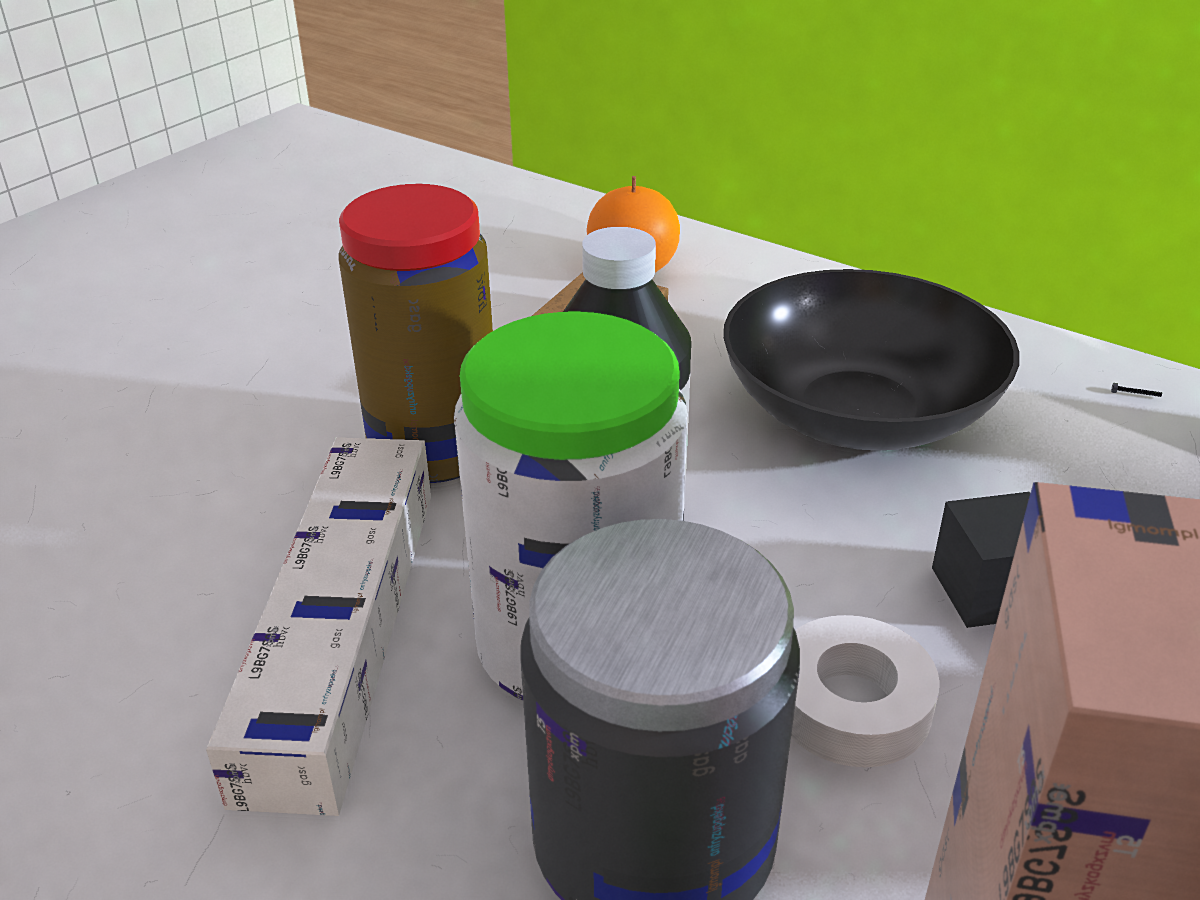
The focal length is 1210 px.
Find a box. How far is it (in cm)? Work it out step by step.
Pixel: (323, 634)
Opposite edges: (265, 608), (388, 643)
Span in pixels = √((388 - 265)² + (643 - 608)²) = 128 px
True span ≈ 5.3 cm
Depth = focal length × true span / span in pixels = 1210 × 5.3 / 128 = 50.1 cm
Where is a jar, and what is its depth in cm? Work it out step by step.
Pixel: (559, 455)
Opposite edges: (463, 513), (683, 491)
Span in pixels = √((683 - 463)² + (513 - 491)²) = 221 px
True span ≈ 8.2 cm
Depth = focal length × true span / span in pixels = 1210 × 8.2 / 221 = 44.9 cm
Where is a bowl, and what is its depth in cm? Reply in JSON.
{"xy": [869, 357], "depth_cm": 69.5}
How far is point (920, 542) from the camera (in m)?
0.574
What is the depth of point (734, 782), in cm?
36.4
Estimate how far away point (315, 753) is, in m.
0.431
